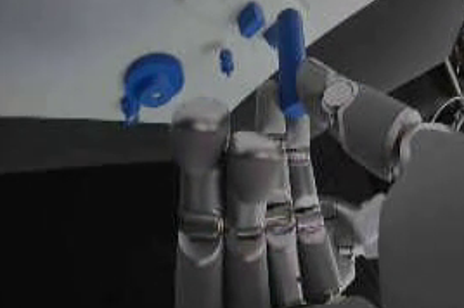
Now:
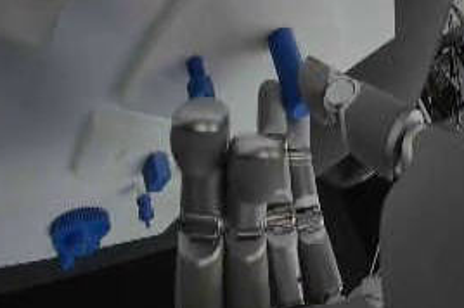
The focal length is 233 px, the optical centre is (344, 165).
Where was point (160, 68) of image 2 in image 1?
out of view
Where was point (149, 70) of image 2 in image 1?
out of view
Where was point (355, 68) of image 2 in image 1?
out of view
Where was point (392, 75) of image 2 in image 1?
[435, 5]
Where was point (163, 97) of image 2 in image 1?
out of view
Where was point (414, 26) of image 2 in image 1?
out of view
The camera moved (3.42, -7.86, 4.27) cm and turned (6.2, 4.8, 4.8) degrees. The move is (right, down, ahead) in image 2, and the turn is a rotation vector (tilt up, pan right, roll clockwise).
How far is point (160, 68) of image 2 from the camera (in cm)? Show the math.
Match in image 1: out of view, so can't triangulate
Depth ≈ 9.1 cm
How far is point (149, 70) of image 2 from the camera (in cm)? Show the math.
Match in image 1: out of view, so can't triangulate
Depth ≈ 8.8 cm
